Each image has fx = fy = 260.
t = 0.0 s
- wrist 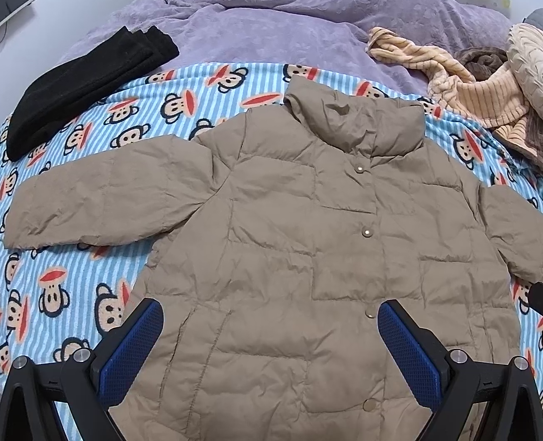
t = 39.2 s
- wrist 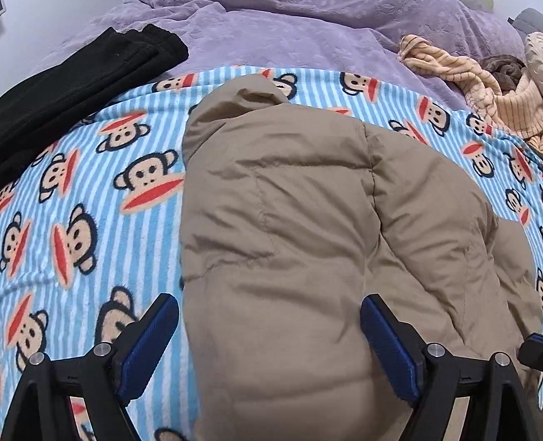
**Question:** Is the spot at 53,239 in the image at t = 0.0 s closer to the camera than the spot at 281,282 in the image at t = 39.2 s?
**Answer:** No.

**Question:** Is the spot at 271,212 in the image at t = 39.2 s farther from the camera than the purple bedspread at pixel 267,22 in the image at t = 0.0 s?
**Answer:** No.

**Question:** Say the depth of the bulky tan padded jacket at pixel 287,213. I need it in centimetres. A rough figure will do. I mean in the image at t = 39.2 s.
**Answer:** 13

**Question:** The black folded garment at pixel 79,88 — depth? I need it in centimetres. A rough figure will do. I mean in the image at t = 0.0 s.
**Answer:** 40

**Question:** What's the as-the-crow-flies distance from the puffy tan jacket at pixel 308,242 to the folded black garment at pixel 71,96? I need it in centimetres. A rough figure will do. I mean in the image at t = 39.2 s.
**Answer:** 41

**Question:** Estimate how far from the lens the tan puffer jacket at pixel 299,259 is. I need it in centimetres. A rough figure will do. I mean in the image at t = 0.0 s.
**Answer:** 29

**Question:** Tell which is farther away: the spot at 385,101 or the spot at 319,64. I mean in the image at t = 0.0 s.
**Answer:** spot at 319,64

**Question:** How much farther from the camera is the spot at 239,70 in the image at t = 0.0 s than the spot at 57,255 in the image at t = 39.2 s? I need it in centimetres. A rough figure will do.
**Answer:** 25

